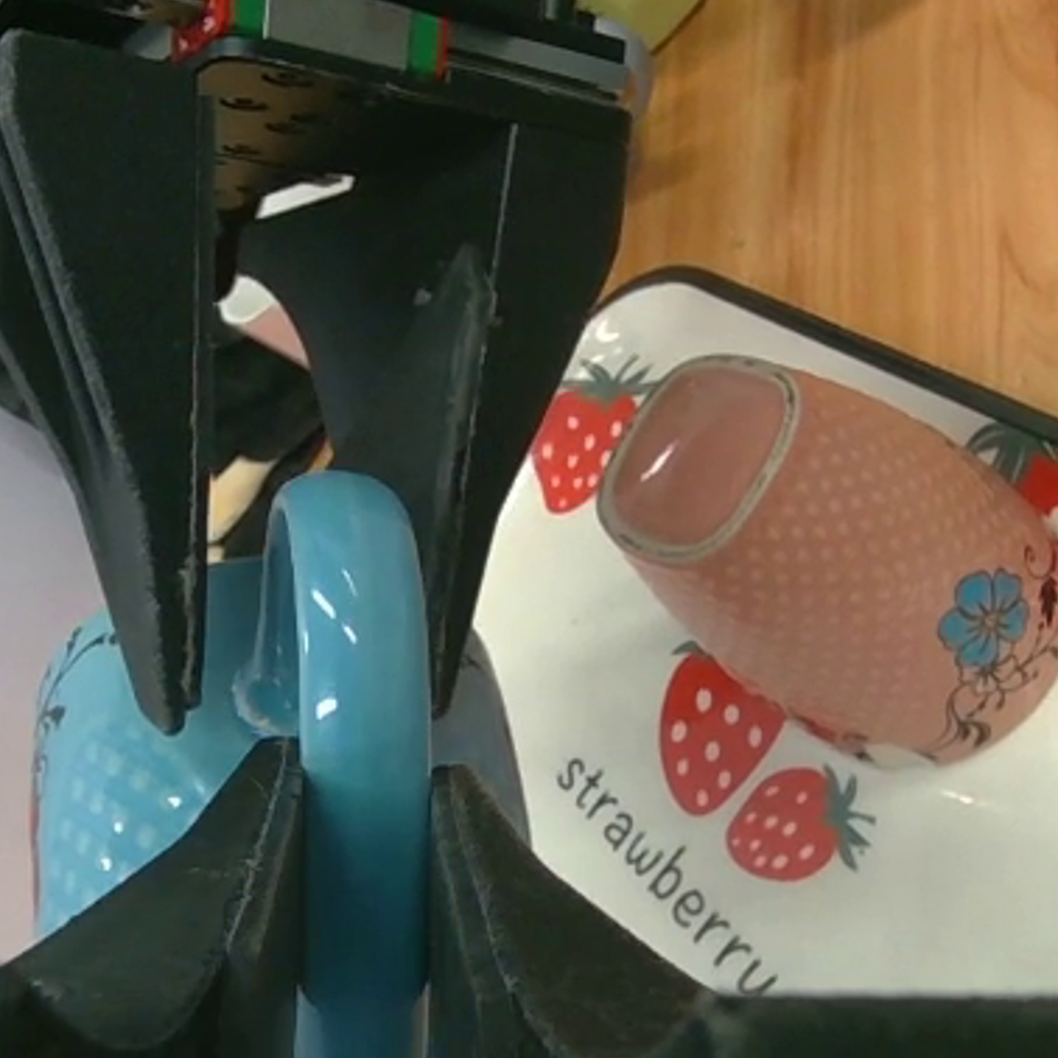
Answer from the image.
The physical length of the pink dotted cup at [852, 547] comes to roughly 11.9 centimetres.
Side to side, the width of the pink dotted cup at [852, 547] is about 7.2 centimetres.
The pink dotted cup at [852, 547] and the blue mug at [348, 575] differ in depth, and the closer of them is the blue mug.
